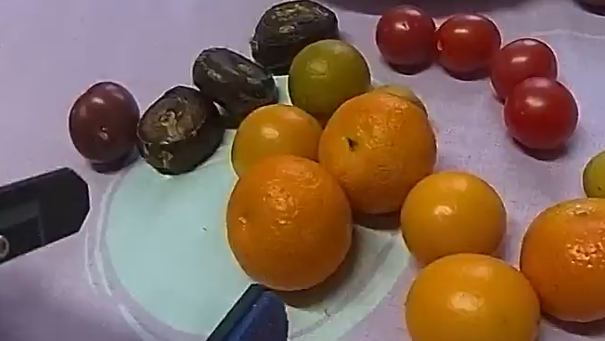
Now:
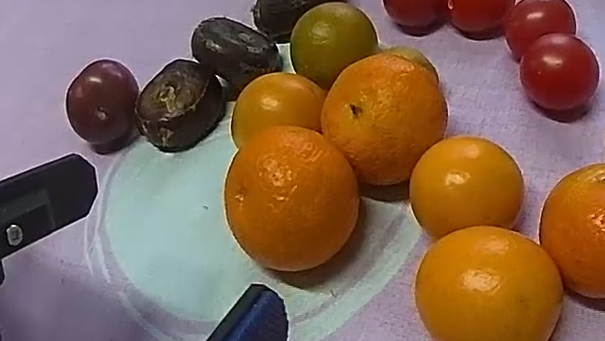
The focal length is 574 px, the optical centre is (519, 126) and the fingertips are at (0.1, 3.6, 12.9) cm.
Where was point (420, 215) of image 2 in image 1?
[410, 242]
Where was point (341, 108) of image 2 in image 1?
[338, 140]
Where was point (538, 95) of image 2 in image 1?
[521, 134]
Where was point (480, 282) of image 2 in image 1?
[467, 303]
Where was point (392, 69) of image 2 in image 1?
[388, 105]
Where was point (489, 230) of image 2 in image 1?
[474, 257]
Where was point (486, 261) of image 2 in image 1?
[472, 284]
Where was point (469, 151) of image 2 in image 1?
[457, 185]
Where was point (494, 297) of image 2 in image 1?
[479, 317]
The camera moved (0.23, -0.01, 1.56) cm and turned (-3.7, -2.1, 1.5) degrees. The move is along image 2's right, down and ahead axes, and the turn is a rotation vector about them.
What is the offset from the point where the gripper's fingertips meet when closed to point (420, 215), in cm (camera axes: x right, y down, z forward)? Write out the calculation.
Same point in image 1: (410, 242)
Lens distortion: too large to triangulate
Estimated depth ~ 16.9 cm
Right of the camera = (x - centre x) * depth / focal length = (420 - 519) * 16.9 / 574 = -2.9 cm
Down from the camera = (y - centre y) * depth / focal length = (215 - 126) * 16.9 / 574 = 2.6 cm
Offset = (right, down, depth) - fingertips = (-2.9, 2.6, 16.9) - (0.1, 3.6, 12.9) = (-3.0, -1.0, 4.0) cm
Is that point where the fingertips would close? no
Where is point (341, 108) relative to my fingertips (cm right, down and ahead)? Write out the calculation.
Same point in image 1: (338, 140)
Lens distortion: small
With the camera's turn undone = (338, 140) rotated by (3.7, 2.1, -1.5) degrees = (361, 107)
Shift in x = 361 - 341 = 20 px
Pixels from centre = 361 - 519 = -158 px
Depth = (focal length * move right - pixels from centre * move ahead) / shift = (574 * 0.23 - (-158) * 1.56) / 20 = (132.02 - (-246.48)) / 20 = 378.5 / 20 = 18.9 cm
Right of the camera ~ -6.1 cm
Down from the camera ~ -0.6 cm
Offset = (right, down, depth) - fingertips = (-6.1, -0.6, 18.9) - (0.1, 3.6, 12.9) = (-6.2, -4.2, 6.0) cm
Is that point where the fingertips would close? no
